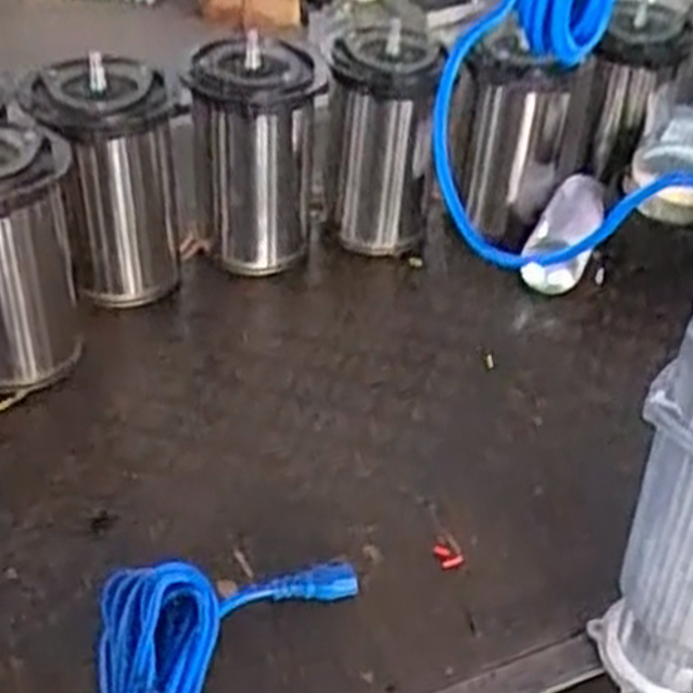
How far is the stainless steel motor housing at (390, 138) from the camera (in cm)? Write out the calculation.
Edge pixels: (393, 18), (369, 257)
Physical size ≈ 25.2 cm
Apparent size = √((393 − 369)² + (257 − 18)²) = 240 px
Focal length ≈ 1170 px
Distance = focal length × physical size / apparent size = 1170 × 25.2 / 240 = 122.8 cm
